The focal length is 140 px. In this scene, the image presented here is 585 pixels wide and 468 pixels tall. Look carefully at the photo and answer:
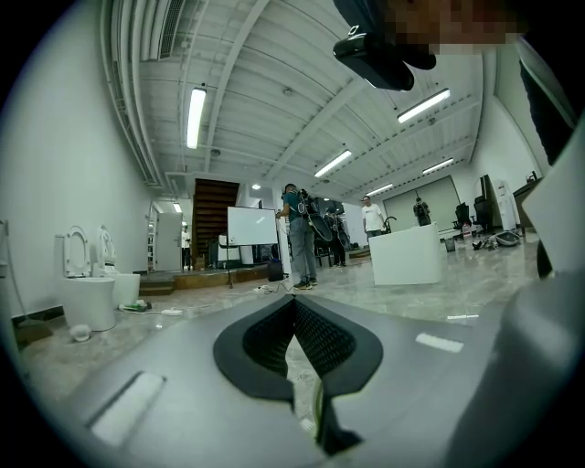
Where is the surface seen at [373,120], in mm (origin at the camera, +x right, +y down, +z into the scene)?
(1594, -2224, 2116)

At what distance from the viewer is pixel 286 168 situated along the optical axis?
3.668 m

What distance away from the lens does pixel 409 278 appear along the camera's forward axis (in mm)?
1103

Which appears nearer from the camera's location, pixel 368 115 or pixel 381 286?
pixel 381 286

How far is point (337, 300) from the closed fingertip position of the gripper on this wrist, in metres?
1.312

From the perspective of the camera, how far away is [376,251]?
4.698ft

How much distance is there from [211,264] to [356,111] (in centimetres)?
569.7

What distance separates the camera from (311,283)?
6.382 feet

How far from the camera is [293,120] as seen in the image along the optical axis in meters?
2.143

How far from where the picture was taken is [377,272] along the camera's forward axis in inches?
55.04

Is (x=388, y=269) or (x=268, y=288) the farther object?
(x=268, y=288)

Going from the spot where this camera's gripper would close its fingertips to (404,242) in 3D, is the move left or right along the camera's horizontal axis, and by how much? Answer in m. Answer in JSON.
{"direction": "right", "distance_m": 1.106}

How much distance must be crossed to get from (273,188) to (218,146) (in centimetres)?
189.4

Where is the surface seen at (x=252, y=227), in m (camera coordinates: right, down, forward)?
(-0.962, -0.049, 3.038)

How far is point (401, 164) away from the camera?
144.03 inches

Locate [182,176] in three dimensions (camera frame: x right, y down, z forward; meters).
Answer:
(-2.861, -1.334, 2.776)

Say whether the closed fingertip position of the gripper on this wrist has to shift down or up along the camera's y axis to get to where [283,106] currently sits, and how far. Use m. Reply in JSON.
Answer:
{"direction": "up", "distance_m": 2.108}

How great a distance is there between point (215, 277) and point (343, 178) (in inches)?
189.19

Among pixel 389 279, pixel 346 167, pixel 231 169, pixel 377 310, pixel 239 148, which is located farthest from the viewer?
pixel 346 167

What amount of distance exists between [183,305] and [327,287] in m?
1.852

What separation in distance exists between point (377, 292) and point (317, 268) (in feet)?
9.327

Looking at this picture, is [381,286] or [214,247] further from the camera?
[214,247]

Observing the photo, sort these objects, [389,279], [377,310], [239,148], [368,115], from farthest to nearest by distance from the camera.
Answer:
1. [239,148]
2. [368,115]
3. [389,279]
4. [377,310]

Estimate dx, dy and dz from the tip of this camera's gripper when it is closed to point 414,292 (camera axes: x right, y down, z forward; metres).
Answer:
(1.020, 0.489, 0.784)

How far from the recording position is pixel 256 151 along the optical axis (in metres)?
2.815

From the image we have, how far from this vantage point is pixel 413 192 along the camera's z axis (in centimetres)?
473.4

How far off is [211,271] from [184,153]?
2841mm
